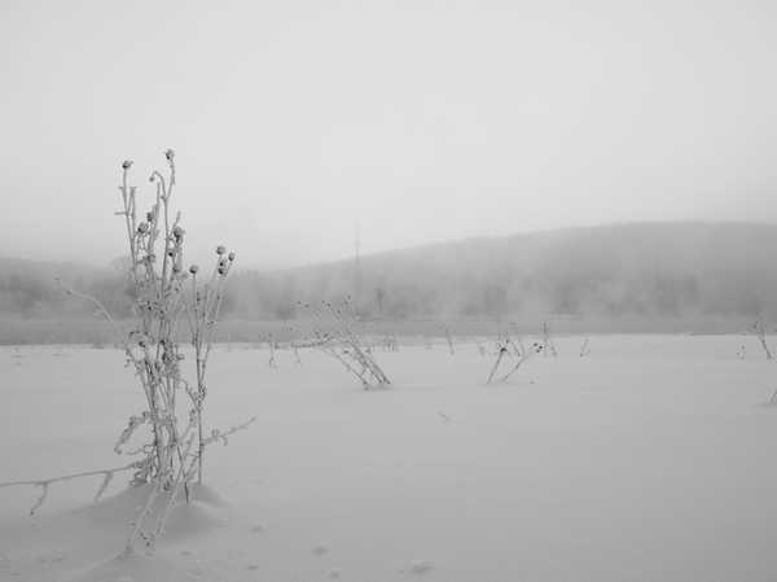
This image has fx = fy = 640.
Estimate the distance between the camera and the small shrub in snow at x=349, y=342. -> 3.15 meters
